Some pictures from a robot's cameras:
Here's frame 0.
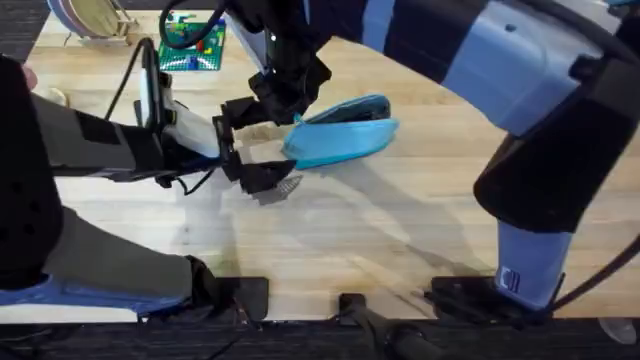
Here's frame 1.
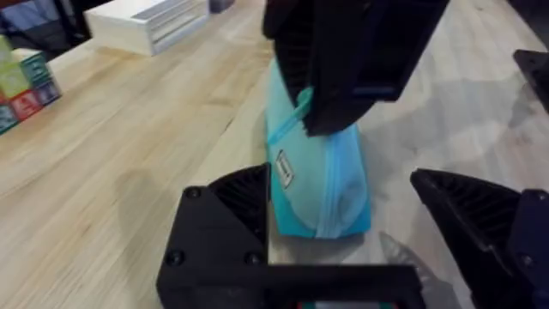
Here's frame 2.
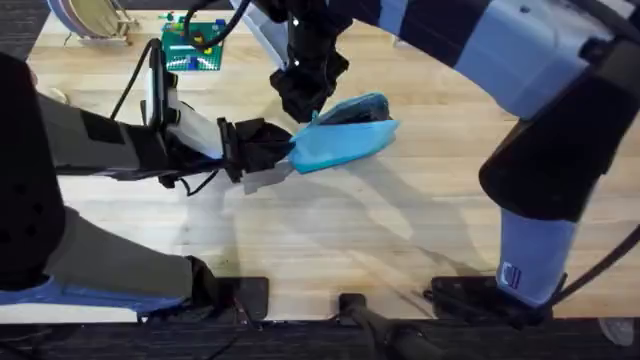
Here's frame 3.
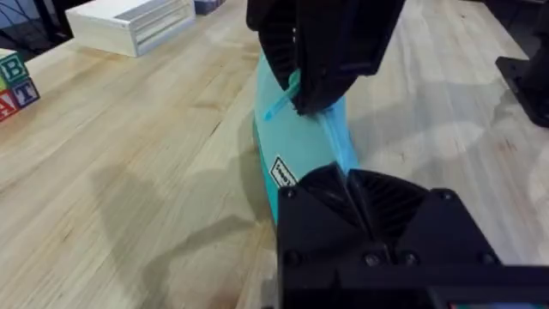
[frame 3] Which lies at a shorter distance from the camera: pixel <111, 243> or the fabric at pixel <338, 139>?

The fabric at pixel <338, 139>

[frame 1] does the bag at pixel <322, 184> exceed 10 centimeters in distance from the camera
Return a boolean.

True

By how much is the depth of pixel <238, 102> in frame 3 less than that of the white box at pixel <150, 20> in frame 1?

6.6 centimeters

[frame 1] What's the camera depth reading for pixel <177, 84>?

46.5 centimeters

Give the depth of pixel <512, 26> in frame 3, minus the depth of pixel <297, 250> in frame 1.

54.8 centimeters

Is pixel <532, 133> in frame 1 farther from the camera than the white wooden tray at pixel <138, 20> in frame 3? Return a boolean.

False

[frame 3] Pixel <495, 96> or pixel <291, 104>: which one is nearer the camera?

Pixel <291, 104>

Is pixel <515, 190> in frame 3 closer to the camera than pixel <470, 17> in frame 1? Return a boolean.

True

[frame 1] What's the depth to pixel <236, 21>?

73.4 centimeters

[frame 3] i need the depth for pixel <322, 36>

14.8 centimeters

